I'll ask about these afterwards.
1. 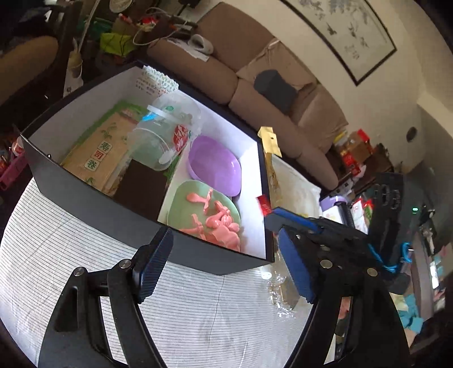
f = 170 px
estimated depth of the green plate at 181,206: 0.244 meters
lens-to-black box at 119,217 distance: 0.143 meters
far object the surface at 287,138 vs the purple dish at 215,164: The surface at 287,138
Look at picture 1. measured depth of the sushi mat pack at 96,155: 0.224 meters
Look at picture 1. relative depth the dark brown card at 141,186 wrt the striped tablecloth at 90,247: 0.067 meters
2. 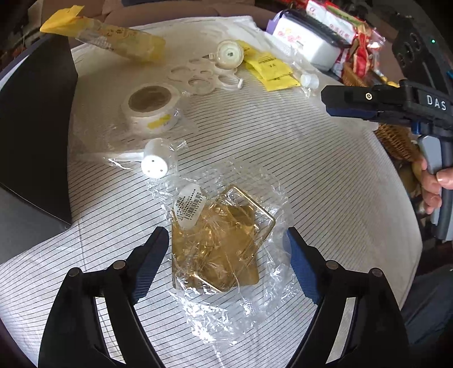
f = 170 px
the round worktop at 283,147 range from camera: 0.188 meters
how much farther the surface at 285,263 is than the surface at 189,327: 0.036 meters
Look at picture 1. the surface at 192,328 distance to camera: 0.186 meters
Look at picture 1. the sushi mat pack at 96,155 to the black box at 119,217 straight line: 0.153 meters
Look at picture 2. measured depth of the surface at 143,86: 0.153 meters
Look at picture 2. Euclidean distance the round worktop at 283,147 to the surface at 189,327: 0.198 meters
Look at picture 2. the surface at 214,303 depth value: 0.109 meters
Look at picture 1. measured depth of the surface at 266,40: 1.048 meters
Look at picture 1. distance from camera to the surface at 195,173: 0.290 meters
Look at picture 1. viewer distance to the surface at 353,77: 1.294 meters
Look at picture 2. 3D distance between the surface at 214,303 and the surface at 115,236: 0.093 meters
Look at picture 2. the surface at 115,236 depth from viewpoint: 0.115 meters
